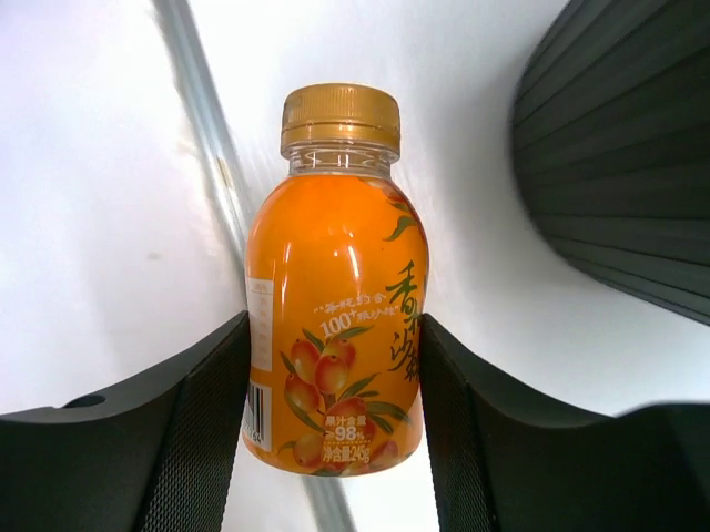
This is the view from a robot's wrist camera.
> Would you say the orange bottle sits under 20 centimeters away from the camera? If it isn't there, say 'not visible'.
Yes
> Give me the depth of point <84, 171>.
Approx. 25.0 centimeters
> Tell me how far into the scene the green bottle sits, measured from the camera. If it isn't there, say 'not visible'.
not visible
